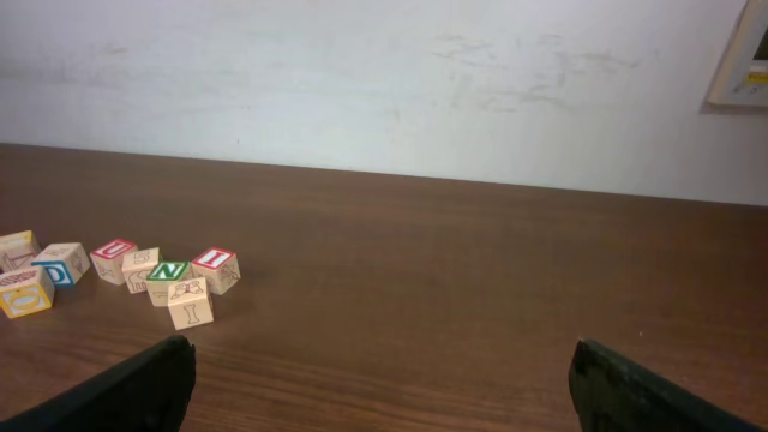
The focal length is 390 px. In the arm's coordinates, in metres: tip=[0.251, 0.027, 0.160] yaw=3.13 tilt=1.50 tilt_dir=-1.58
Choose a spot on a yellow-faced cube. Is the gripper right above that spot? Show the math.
Yellow-faced cube: at (28, 289)
Spot straight below the gripper: below the image
Gap right in the image ≈ -0.305 m
Gap up in the image ≈ 0.193 m
Image right, in the arm's axes = (cos(yaw), sin(yaw)) = (cos(3.13), sin(3.13)) = (-1.000, 0.012)
Image up, in the arm's axes = (-sin(yaw), cos(yaw)) = (-0.012, -1.000)
Move = gap right · image right + gap up · image up = -0.305 · (-1.000, 0.012) + 0.193 · (-0.012, -1.000) = (0.303, -0.197) m
Target = tip + move = (0.251, 0.027) + (0.303, -0.197) = (0.554, -0.170) m
Length of the move = √(0.303² + (-0.197)²) = 0.361 m
Lined up (within 0.02 m)? 0.361 ≥ 0.02, so no
